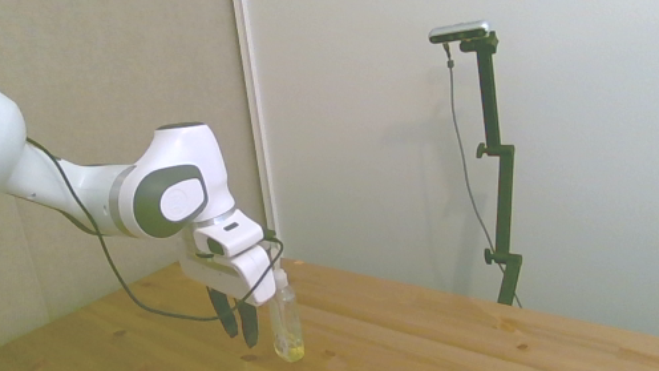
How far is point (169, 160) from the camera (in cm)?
66.2
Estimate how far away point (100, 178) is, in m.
0.677
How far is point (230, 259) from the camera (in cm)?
70.1
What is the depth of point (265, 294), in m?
0.711
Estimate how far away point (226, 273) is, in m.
0.743
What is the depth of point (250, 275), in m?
0.697
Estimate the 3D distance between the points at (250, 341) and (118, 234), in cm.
25.8
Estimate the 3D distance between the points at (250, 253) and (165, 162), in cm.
16.5
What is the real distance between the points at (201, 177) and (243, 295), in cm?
17.9
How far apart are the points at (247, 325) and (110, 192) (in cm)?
28.3
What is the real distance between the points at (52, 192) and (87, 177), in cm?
5.3
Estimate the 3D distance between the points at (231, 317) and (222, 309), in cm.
2.4
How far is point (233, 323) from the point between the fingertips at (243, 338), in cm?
3.0
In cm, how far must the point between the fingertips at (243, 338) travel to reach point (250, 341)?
3.8
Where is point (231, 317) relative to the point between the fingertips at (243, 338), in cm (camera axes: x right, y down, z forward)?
-2.0, -3.0, 1.2
